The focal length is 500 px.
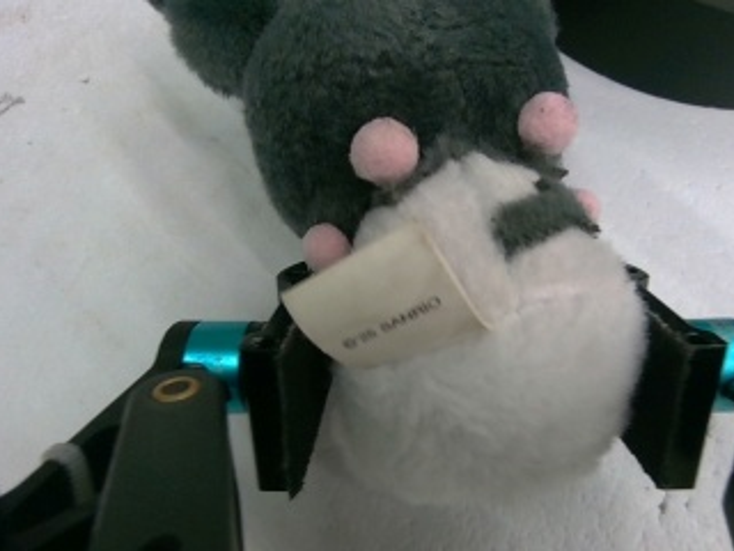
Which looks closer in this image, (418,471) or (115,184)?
(418,471)

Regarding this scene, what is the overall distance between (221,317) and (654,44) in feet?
0.424

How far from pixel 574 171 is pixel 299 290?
98 mm

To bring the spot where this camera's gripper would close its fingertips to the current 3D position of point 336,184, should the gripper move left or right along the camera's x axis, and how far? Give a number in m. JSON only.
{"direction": "left", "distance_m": 0.022}

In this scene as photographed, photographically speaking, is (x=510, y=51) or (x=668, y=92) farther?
(x=668, y=92)

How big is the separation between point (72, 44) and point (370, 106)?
115 millimetres

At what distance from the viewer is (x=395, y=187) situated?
76 mm

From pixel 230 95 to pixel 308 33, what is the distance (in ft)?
0.107

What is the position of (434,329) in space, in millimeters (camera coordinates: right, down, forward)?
(10, 8, 69)

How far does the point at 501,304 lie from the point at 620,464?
6.7 cm

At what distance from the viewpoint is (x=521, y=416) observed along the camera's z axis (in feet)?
0.220

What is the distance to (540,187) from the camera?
0.072 metres

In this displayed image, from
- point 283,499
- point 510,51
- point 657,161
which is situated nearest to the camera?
point 510,51

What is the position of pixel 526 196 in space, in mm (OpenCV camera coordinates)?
(23, -11, 70)

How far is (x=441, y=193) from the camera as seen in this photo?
2.84 inches

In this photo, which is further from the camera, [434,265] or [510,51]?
[510,51]

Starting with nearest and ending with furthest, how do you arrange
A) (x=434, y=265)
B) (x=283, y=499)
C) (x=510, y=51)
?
(x=434, y=265), (x=510, y=51), (x=283, y=499)

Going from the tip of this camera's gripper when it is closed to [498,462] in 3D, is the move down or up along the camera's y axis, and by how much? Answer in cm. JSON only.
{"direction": "down", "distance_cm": 1.8}

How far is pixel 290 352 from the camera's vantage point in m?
0.072

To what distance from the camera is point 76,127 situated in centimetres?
13.7

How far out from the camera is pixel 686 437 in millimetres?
67

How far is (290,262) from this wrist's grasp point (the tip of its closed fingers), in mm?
38

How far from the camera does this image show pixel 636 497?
10.2 cm

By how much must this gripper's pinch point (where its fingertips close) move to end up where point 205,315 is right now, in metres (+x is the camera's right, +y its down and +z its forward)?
(-0.054, 0.003, 0.006)

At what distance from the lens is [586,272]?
64 mm

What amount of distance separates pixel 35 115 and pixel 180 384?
0.361ft

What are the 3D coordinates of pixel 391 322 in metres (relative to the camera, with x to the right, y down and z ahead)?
(0.003, 0.006, 0.064)
